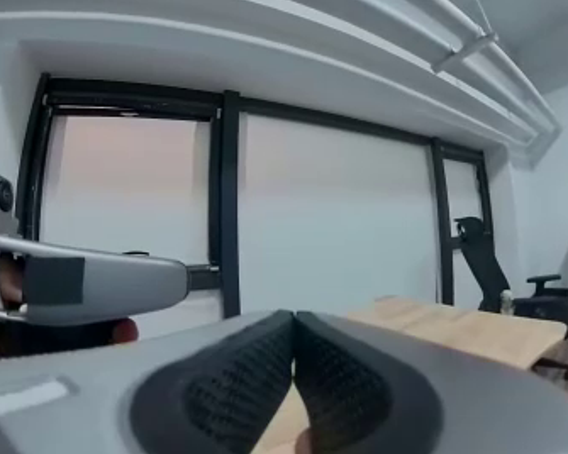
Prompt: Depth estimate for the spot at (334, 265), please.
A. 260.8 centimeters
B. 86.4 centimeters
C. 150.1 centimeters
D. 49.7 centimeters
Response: C

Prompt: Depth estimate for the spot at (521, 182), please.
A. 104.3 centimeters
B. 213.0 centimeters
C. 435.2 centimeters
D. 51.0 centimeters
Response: B

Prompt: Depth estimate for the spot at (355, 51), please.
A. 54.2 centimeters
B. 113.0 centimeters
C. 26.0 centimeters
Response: B

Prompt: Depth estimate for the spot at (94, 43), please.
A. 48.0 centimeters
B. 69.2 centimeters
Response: B

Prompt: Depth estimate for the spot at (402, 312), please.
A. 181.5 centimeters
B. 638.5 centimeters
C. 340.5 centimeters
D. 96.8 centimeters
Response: D

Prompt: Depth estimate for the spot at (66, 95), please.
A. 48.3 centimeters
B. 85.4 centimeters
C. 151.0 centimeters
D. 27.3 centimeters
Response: B

